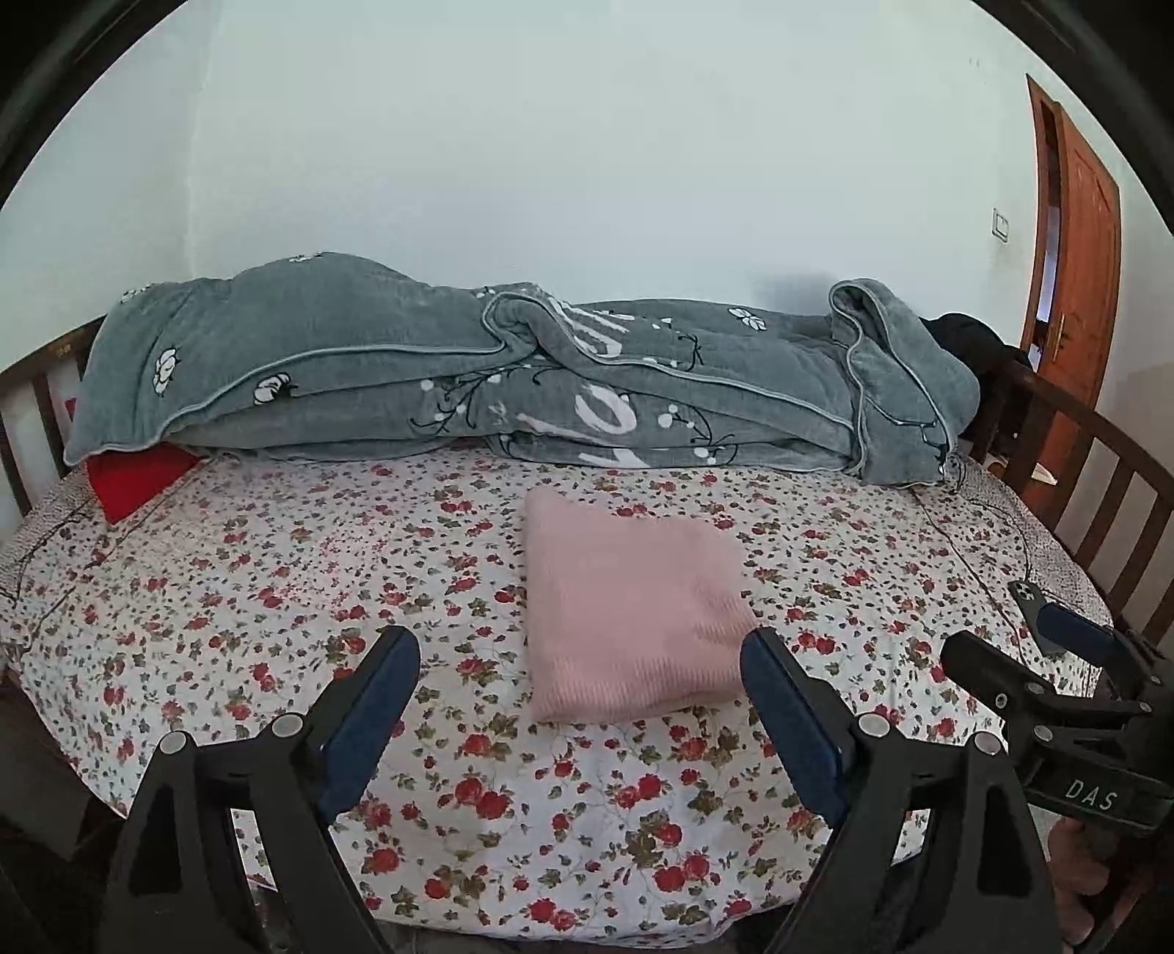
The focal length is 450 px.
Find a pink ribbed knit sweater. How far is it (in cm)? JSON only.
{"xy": [637, 614], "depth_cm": 35.6}
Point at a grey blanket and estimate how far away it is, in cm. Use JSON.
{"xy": [328, 356], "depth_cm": 54.9}
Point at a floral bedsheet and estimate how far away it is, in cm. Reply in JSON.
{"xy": [210, 614], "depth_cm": 36.1}
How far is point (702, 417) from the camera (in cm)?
67.1
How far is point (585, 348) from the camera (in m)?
0.68
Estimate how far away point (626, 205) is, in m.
0.78
